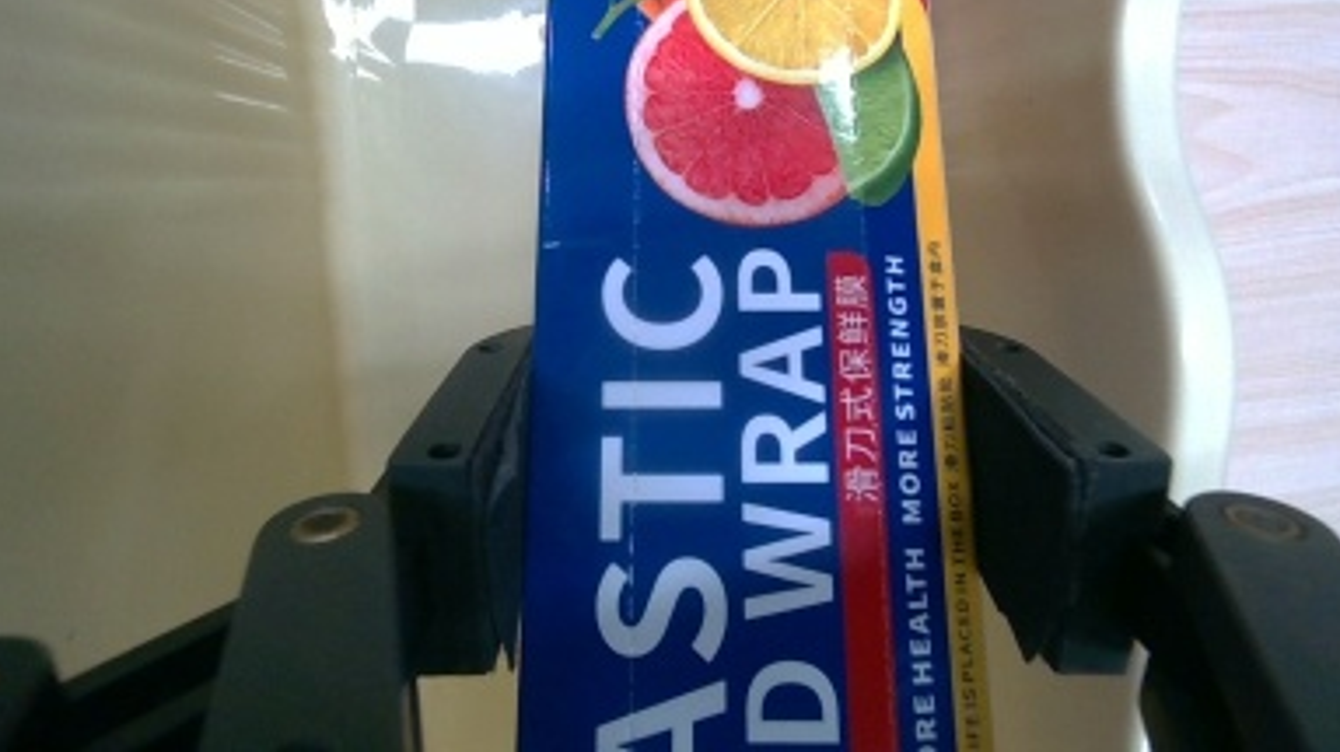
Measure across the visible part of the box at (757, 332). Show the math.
True span ≈ 4.9 cm
Edge pixels: (537, 332), (953, 332)
Apparent span = 953 - 537 = 416 px
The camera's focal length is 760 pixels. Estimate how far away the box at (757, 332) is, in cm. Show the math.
Depth = focal length * true span / apparent span = 760 * 4.9 / 416 = 9.0 cm
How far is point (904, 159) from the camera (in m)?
0.093
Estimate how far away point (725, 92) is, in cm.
9.5
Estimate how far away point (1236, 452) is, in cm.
29.4
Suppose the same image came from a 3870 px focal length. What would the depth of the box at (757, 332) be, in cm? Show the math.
Depth = focal length * true span / apparent span = 3870 * 4.9 / 416 = 45.6 cm
